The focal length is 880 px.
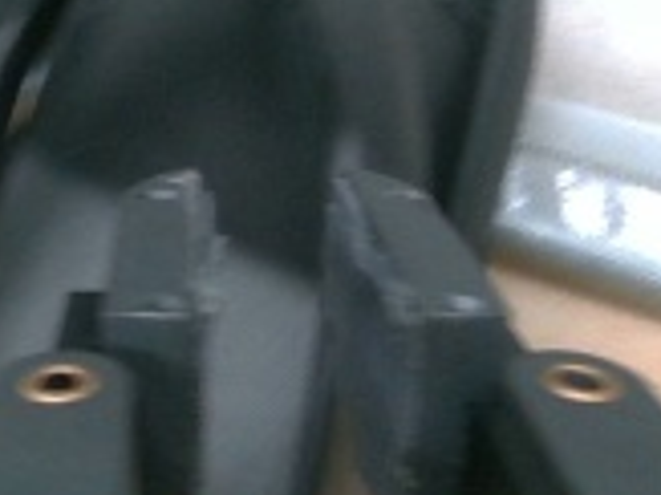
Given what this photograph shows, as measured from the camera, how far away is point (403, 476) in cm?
7.9

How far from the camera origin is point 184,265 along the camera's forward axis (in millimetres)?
80

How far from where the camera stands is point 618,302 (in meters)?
0.204

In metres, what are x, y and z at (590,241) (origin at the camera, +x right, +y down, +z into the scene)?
(0.056, -0.002, 0.206)

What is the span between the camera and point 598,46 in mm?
233

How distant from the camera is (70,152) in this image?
180mm

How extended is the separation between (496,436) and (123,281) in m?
0.034

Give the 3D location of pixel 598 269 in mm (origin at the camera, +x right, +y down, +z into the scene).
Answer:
(57, 4, 204)

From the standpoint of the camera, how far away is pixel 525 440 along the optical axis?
0.231 ft

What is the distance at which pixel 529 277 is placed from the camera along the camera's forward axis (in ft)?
0.683

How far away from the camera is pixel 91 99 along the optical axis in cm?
18.1

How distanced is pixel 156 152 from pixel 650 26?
136 millimetres

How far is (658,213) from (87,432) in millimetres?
172

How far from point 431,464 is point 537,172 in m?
0.146

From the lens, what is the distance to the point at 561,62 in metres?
0.231

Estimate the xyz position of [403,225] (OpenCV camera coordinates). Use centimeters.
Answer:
(0.7, -0.2, 9.0)

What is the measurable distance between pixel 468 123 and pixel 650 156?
0.070m

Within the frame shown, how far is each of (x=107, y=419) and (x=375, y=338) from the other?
0.090ft
